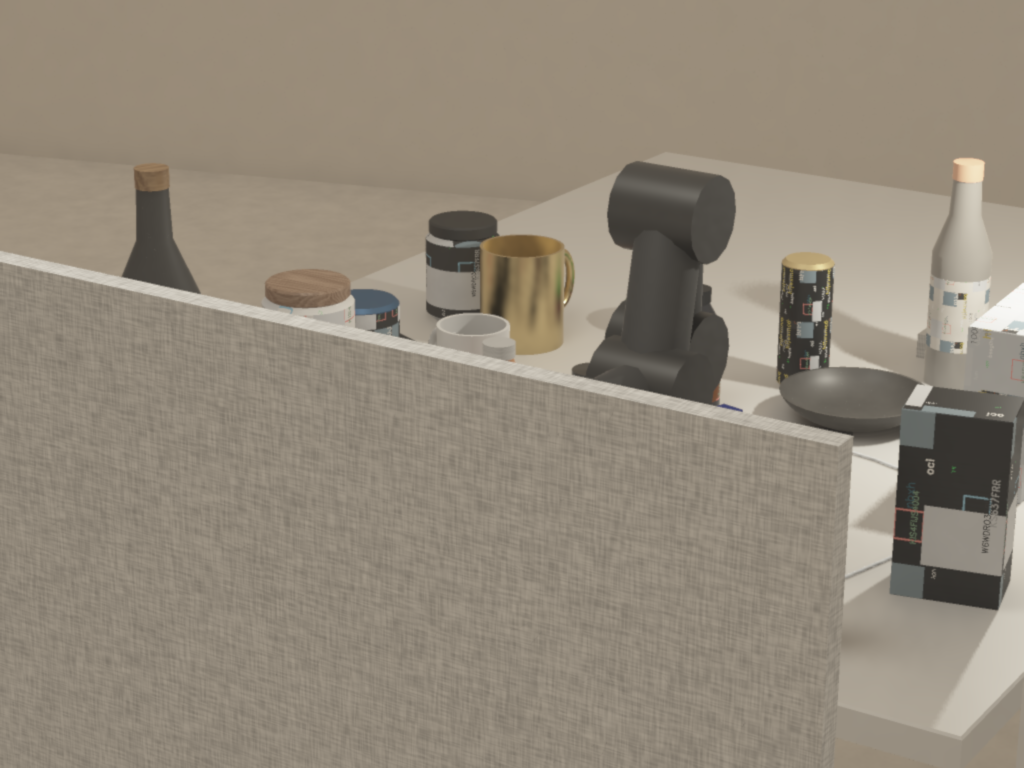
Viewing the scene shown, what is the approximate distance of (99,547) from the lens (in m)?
1.731

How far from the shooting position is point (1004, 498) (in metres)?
1.855

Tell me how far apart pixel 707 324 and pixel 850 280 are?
0.866m

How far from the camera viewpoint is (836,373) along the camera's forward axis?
7.725 ft

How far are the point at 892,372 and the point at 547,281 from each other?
37.4 cm

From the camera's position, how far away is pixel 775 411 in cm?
231.9

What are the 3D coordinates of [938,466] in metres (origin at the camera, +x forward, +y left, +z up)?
(1.866, -0.340, -0.066)

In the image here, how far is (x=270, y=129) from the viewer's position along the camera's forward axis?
5808mm

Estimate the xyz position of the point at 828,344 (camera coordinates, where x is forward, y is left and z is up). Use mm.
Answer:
(2367, -320, 40)

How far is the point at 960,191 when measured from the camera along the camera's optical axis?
232.8cm

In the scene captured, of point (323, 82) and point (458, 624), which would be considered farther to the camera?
point (323, 82)

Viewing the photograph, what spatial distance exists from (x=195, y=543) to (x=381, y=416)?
0.211 metres

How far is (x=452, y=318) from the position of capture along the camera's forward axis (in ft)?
7.401

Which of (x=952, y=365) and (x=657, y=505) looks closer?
(x=657, y=505)

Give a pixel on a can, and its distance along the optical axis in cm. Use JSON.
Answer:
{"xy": [804, 313], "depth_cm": 234.2}

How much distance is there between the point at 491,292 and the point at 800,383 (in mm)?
349

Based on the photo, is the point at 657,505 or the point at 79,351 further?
the point at 79,351

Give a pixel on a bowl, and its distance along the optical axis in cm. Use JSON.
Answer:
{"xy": [849, 397], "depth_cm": 234.0}

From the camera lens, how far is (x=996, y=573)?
187.8 centimetres
